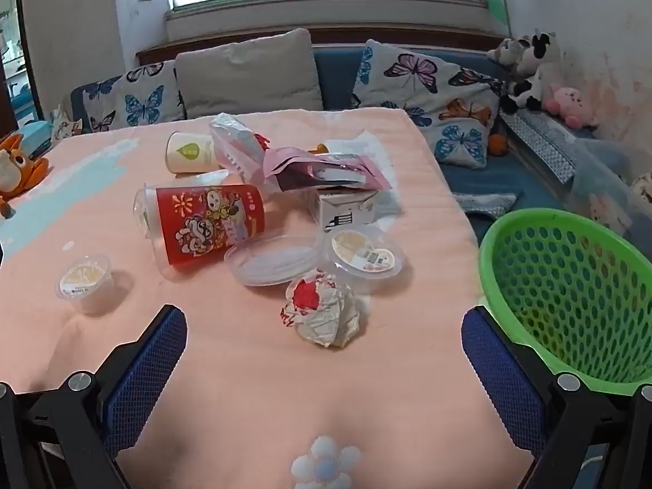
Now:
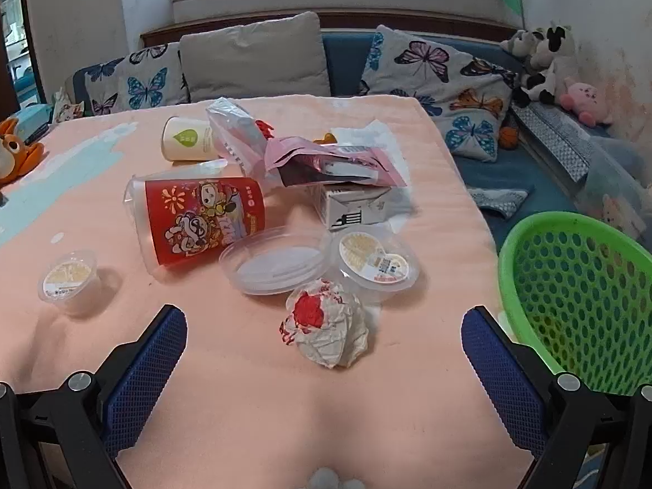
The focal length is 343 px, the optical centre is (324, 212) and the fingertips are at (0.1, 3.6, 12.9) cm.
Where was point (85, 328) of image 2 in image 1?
[99, 325]
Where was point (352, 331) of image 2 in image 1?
[345, 313]
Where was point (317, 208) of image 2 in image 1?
[312, 211]
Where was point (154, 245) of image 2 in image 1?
[166, 246]
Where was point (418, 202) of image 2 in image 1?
[404, 204]
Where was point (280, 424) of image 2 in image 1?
[282, 398]
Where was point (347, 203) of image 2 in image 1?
[338, 206]
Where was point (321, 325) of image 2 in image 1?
[317, 307]
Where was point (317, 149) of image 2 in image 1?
[310, 158]
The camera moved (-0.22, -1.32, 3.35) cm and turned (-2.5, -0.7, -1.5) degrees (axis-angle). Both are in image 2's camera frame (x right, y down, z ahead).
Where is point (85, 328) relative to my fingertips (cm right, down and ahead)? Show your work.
In image 1: (99, 325)
Lens distortion: too large to triangulate
Estimated depth ≈ 23.2 cm
Right of the camera ≈ -20.8 cm
Down from the camera ≈ 10.1 cm
Offset = (right, down, depth) - fingertips = (-20.8, 10.1, 23.2) - (0.1, 3.6, 12.9) = (-20.9, 6.5, 10.3) cm
Between the fingers? no
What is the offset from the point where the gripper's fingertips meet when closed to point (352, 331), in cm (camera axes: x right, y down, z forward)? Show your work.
In image 1: (345, 313)
Lens distortion: too large to triangulate
Estimated depth ≈ 21.4 cm
Right of the camera ≈ 1.9 cm
Down from the camera ≈ 7.8 cm
Offset = (right, down, depth) - fingertips = (1.9, 7.8, 21.4) - (0.1, 3.6, 12.9) = (1.8, 4.2, 8.5) cm
Between the fingers? no
